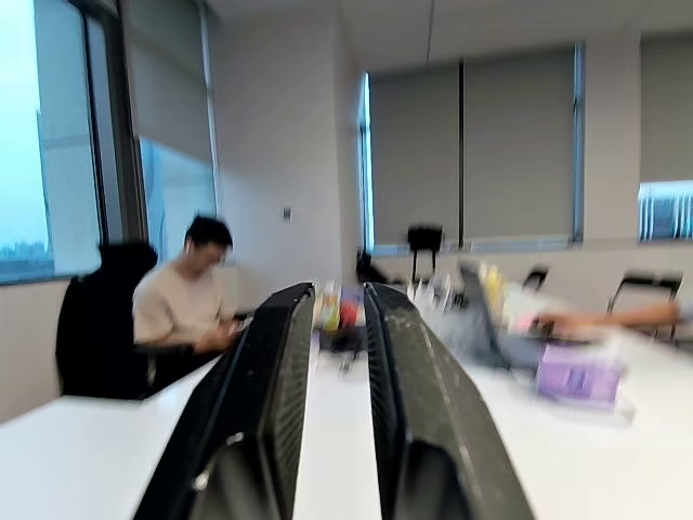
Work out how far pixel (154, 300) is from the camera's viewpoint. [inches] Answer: ~48.9 inches.
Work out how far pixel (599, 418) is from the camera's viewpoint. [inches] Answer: ~20.8 inches.
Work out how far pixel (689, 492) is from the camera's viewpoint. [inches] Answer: ~13.9 inches.
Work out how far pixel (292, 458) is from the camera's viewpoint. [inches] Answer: ~2.4 inches.
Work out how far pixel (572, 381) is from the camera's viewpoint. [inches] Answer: ~23.5 inches.
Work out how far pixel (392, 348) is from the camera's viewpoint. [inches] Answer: ~2.5 inches.
